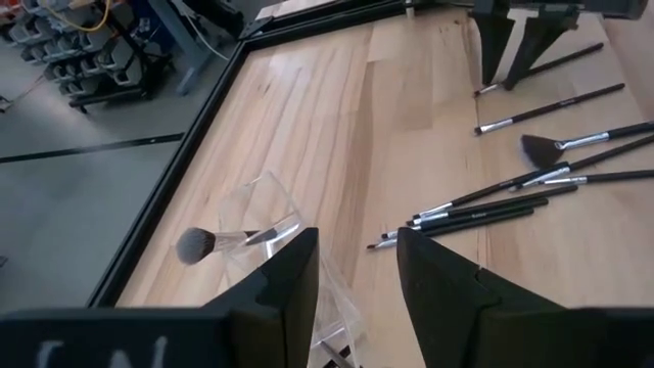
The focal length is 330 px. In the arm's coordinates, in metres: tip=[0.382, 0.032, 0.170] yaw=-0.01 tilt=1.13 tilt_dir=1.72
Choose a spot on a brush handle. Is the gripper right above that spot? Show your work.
Brush handle: pixel (635, 129)
Going straight down, the gripper lands: below the picture
Gap right in the picture ≈ 0.213 m
Gap up in the picture ≈ 0.168 m
Picture right, in the arm's axes = (cos(yaw), sin(yaw)) = (cos(-0.01), sin(-0.01)) = (1.000, -0.010)
Picture up, in the arm's axes = (-sin(yaw), cos(yaw)) = (0.010, 1.000)
Move = gap right × picture right + gap up × picture up = 0.213 × (1.000, -0.010) + 0.168 × (0.010, 1.000) = (0.215, 0.166) m
New position = tip + move = (0.382, 0.032) + (0.215, 0.166) = (0.597, 0.198) m
Length of the move = √(0.215² + 0.166²) = 0.272 m
Lined up (within 0.02 m)? 0.272 ≥ 0.02, so no
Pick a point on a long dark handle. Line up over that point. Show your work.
Long dark handle: pixel (609, 90)
Going straight down, the gripper lands: below the picture
Gap right in the picture ≈ 0.222 m
Gap up in the picture ≈ 0.223 m
Picture right, in the arm's axes = (cos(yaw), sin(yaw)) = (cos(-0.01), sin(-0.01)) = (1.000, -0.010)
Picture up, in the arm's axes = (-sin(yaw), cos(yaw)) = (0.010, 1.000)
Move = gap right × picture right + gap up × picture up = 0.222 × (1.000, -0.010) + 0.223 × (0.010, 1.000) = (0.224, 0.221) m
New position = tip + move = (0.382, 0.032) + (0.224, 0.221) = (0.606, 0.253) m
Length of the move = √(0.224² + 0.221²) = 0.315 m
Lined up to begin with (within 0.02 m)? 0.315 ≥ 0.02, so no
